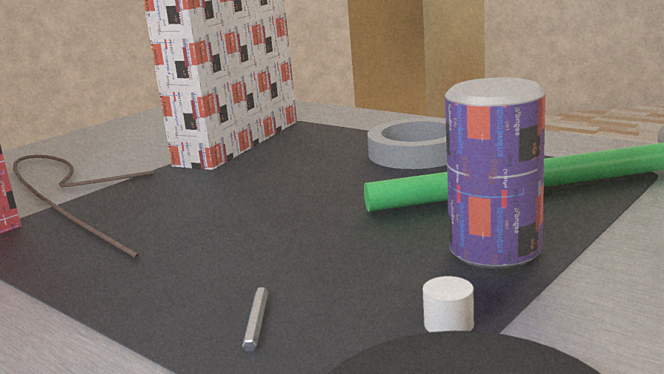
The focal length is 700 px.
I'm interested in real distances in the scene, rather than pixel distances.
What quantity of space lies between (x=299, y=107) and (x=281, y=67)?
13.3cm

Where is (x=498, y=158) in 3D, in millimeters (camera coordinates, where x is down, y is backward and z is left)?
(-19, -453, -108)

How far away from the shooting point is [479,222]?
47.3cm

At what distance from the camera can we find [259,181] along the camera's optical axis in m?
0.700

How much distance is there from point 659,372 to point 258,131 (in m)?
0.549

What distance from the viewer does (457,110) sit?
45.7cm

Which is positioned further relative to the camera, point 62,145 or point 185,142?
point 62,145

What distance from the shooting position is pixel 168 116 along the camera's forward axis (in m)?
0.747

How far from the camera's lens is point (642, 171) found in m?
0.623

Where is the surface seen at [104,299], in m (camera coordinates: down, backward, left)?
(0.079, -0.492, 0.160)

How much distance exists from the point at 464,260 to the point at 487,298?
0.048 meters

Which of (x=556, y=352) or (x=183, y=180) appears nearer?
(x=556, y=352)

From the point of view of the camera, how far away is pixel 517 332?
1.351ft

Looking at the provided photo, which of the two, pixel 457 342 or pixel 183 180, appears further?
pixel 183 180

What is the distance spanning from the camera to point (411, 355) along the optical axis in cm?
37.5

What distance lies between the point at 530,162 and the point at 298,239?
197 mm

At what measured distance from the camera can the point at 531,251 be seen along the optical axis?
483 mm

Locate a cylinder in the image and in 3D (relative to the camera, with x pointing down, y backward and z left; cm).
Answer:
(448, 304), at (6.8, -40.3, -6.8)
